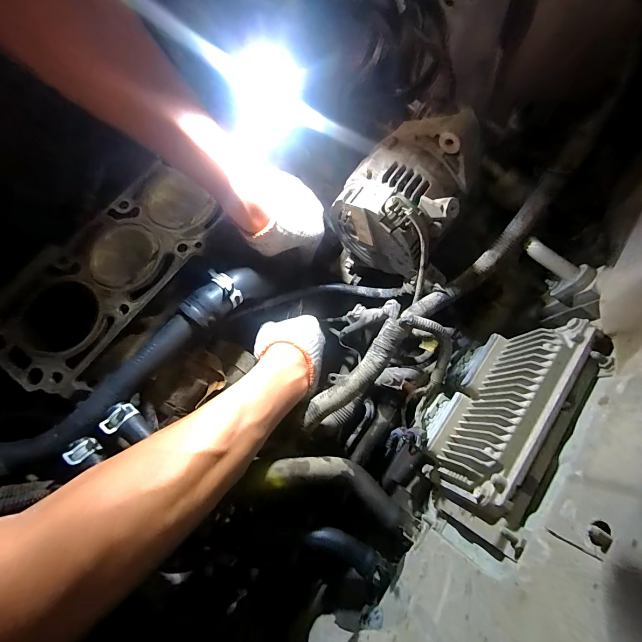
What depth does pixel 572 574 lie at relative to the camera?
0.171 meters

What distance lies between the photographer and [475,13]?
35.9 centimetres

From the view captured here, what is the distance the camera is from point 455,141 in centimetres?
32.5

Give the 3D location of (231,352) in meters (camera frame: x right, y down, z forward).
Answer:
(-0.124, 0.044, 0.468)

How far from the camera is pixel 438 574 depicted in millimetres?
257

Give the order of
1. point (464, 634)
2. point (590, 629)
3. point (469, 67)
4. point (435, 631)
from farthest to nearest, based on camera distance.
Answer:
point (469, 67)
point (435, 631)
point (464, 634)
point (590, 629)

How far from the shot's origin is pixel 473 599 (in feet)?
0.698

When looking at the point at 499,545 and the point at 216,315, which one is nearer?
the point at 499,545

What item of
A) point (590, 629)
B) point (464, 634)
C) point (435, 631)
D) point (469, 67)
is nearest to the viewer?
point (590, 629)

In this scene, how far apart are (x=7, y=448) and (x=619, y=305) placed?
54.1 cm

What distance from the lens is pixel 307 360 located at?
396 mm

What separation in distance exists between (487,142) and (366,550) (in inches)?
19.78

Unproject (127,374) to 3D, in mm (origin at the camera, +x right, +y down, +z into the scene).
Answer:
(-204, 57, 355)

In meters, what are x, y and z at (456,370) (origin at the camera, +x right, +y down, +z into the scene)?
(0.158, 0.058, 0.392)

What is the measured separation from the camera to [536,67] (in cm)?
35.5

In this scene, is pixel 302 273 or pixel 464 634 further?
pixel 302 273

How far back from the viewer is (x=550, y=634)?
0.162m

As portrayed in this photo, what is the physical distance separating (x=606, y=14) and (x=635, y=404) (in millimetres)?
337

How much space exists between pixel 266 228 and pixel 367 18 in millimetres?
361

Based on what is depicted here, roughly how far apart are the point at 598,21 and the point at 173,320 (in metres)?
0.496

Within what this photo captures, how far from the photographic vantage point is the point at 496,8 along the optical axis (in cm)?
34.3

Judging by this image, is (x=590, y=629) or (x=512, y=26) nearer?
(x=590, y=629)

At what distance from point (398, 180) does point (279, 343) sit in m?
0.220
